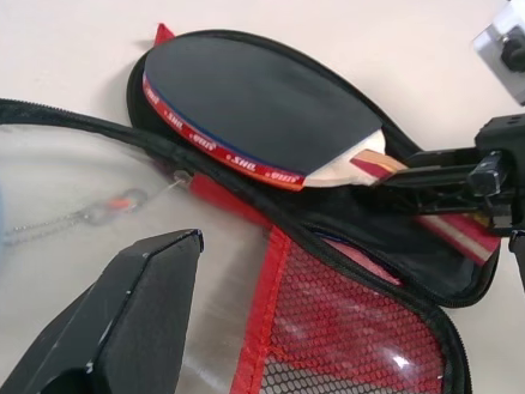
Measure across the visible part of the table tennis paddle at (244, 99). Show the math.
Physical size ≈ 15.4 cm
Edges: (159, 45), (373, 182)
Size in the image = √((373 − 159)² + (182 − 45)²) = 254 px
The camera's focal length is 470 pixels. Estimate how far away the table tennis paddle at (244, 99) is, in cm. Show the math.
Distance from the camera = focal length × physical size ÷ size in the image = 470 × 15.4 ÷ 254 = 28.5 cm
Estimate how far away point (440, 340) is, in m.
0.23
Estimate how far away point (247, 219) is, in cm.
24.7
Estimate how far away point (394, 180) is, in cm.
25.8
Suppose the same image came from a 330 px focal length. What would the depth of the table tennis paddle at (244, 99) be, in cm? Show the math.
Distance from the camera = focal length × physical size ÷ size in the image = 330 × 15.4 ÷ 254 = 20.0 cm
